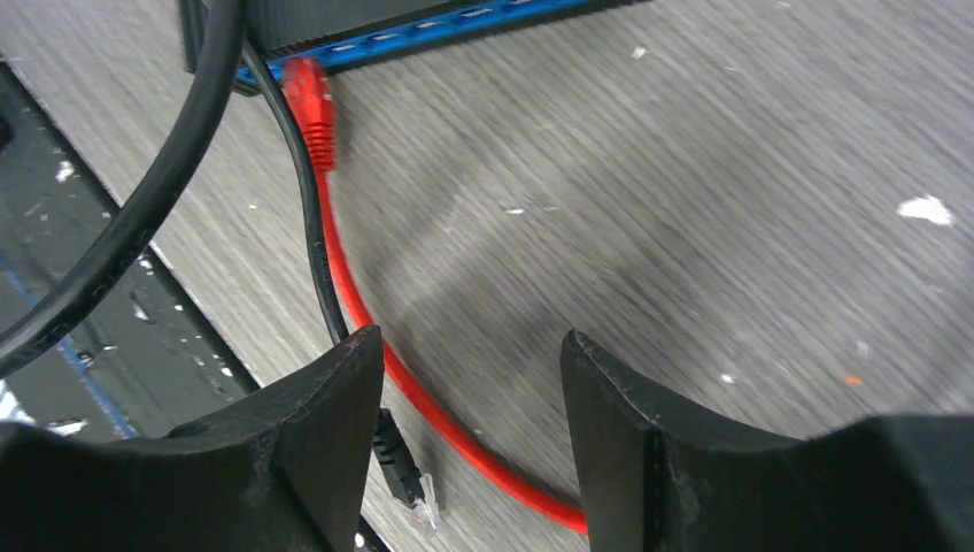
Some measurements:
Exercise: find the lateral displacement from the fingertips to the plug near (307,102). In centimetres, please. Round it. 5 cm to the left.
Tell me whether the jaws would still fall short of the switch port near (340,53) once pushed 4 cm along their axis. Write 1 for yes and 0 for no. 1
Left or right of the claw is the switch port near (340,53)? Left.
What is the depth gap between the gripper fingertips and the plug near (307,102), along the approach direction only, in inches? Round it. 2 in.
